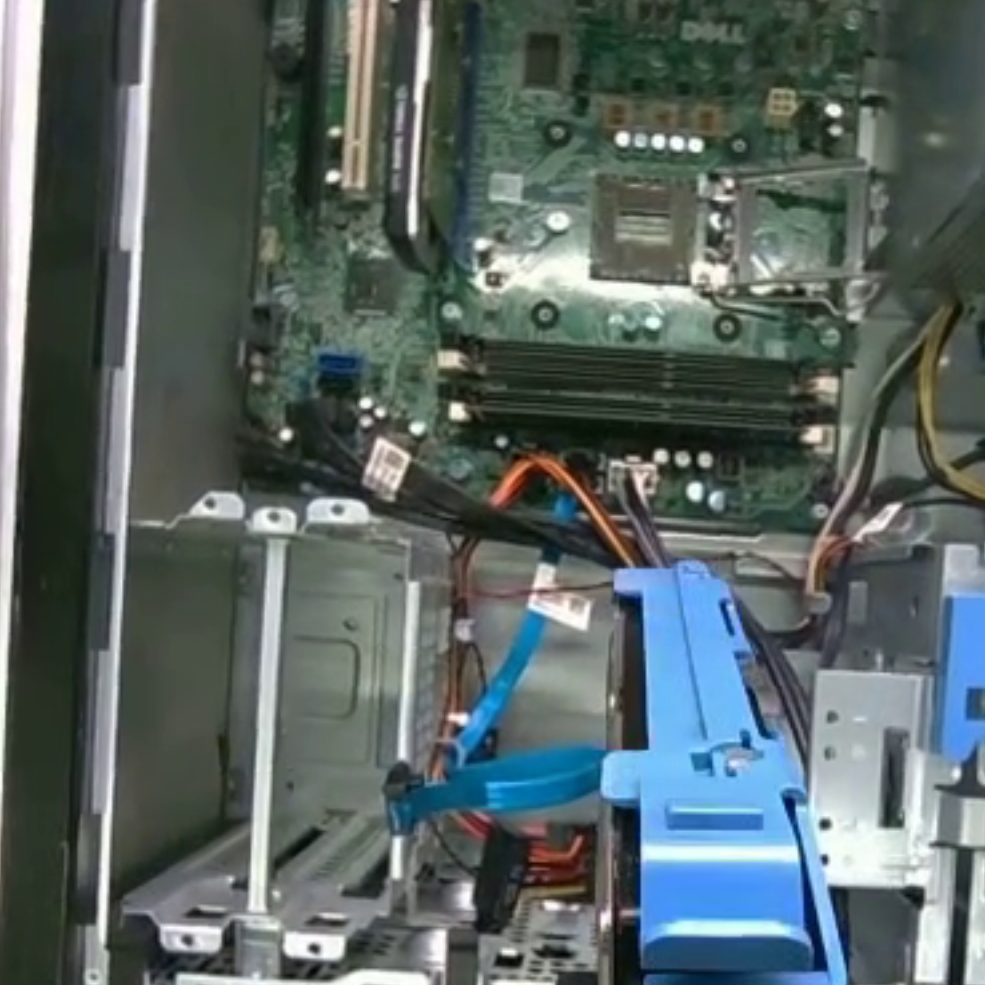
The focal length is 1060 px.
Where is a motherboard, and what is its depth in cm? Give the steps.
Position in the image: (567, 188)
Edge pixels: (260, 245), (863, 245)
Apparent size = 863 - 260 = 603 px
Physical size ≈ 24.5 cm
Distance = focal length · physical size / apparent size = 1060 · 24.5 / 603 = 43.1 cm
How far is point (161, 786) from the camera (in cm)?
34.9
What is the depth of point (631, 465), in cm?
41.5
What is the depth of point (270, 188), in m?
0.432
